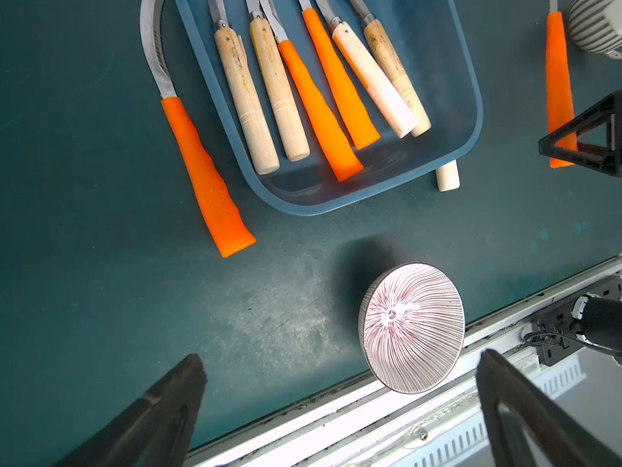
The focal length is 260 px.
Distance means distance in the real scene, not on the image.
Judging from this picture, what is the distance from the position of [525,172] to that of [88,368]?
1.760 feet

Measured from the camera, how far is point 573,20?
36.5 cm

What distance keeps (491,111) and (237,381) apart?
0.438m

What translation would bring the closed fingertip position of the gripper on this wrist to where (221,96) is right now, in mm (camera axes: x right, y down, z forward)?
(-72, -141, 96)

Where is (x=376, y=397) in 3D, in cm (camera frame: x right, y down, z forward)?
(7.4, 17.0, 28.8)

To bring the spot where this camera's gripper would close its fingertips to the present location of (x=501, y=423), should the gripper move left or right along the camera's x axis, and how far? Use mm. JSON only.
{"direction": "right", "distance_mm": 49}

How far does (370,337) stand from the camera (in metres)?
0.264

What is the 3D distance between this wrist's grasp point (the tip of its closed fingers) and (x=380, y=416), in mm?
248

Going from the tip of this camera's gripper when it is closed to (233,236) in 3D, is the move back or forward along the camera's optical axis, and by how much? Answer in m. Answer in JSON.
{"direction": "forward", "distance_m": 0.147}

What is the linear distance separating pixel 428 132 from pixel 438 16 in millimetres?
104

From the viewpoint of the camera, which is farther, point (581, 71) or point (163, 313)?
point (581, 71)

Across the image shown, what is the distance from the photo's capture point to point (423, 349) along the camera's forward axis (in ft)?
0.894

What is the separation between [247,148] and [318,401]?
24.9cm

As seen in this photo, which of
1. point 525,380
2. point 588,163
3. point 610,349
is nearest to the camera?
point 525,380

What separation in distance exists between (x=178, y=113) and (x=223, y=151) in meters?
0.048

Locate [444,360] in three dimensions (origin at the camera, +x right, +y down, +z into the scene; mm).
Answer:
(135, 119, 255)

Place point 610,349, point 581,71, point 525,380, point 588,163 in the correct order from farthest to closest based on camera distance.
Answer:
point 581,71, point 610,349, point 588,163, point 525,380

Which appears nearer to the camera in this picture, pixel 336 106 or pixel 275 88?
pixel 275 88

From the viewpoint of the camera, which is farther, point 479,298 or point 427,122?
point 479,298

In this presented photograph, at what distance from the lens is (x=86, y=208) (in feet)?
0.771

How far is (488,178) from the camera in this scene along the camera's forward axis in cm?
33.3

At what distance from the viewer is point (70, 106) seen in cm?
23.4

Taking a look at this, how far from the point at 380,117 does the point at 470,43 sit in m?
0.180

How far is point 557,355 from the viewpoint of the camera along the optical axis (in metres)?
0.337

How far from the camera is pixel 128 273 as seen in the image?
241 millimetres

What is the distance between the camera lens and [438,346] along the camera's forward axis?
26.5cm

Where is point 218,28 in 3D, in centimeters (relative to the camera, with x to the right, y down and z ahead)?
(-8.5, -17.9, 24.7)
